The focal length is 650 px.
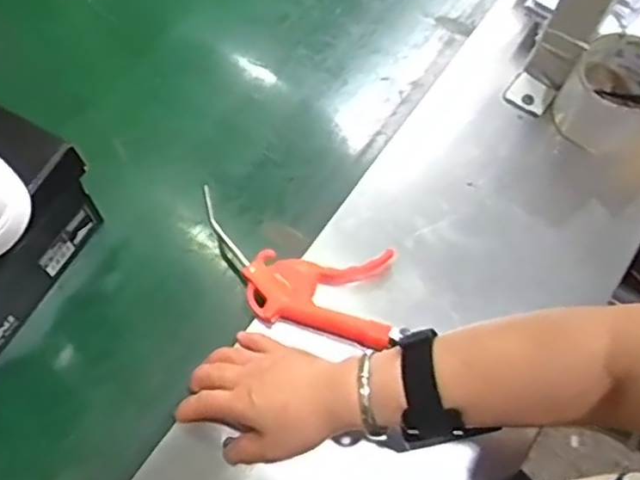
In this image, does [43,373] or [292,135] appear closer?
[43,373]

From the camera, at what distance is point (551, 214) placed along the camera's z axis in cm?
61.6

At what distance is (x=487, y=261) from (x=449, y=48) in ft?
0.853

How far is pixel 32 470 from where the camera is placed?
513mm

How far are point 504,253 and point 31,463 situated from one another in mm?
443

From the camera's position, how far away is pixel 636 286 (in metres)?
0.909

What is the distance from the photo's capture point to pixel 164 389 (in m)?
0.548

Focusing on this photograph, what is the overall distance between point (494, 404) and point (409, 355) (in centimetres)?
5.9

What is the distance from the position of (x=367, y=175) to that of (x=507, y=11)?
0.309 m

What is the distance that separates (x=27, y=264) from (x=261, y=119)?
10.61 inches

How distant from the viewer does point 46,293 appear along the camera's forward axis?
0.573 meters

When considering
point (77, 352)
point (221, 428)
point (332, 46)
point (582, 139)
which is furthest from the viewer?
point (332, 46)

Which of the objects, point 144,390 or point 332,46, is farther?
point 332,46

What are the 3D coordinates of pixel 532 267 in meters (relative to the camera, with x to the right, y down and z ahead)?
(0.189, 0.025, 0.596)

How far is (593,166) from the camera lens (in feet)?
2.073

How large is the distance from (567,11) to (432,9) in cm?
18.9

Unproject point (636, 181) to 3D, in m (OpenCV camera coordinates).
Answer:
(0.301, -0.056, 0.643)

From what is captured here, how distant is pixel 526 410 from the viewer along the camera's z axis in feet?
1.259

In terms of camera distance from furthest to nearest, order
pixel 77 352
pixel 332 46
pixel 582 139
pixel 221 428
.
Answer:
1. pixel 332 46
2. pixel 582 139
3. pixel 77 352
4. pixel 221 428

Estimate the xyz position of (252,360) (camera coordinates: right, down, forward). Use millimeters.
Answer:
(-52, 92, 492)

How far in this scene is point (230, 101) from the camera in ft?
2.259

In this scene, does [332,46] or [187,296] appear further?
[332,46]

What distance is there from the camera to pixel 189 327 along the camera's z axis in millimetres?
570
